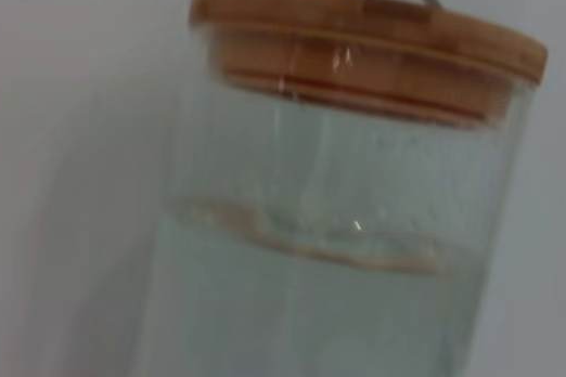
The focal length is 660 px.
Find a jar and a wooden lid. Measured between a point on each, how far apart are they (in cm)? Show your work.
Jar: at (348, 132), depth ≈ 24.2 cm
Wooden lid: at (377, 55), depth ≈ 22.4 cm
Gap in the image plane ≈ 2.5 cm
Depth gap = 24.2 - 22.4 = 1.8 cm
Straight-line distance = √(gap in the image plane² + depth gap²) = √(2.5² + 1.8²) = 3.1 cm
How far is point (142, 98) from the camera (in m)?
0.358
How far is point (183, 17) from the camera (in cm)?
35.6
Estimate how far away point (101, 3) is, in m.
0.342
